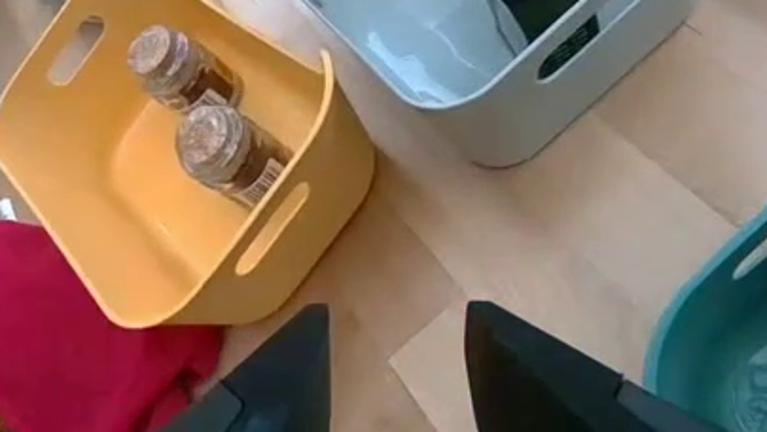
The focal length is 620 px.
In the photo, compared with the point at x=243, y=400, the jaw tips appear higher.
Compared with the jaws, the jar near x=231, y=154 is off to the left.
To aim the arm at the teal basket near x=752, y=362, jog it 13 centimeters to the right and 6 centimeters down.
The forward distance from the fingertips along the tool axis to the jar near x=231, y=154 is 19 centimeters.
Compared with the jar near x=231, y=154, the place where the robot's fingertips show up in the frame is lower.
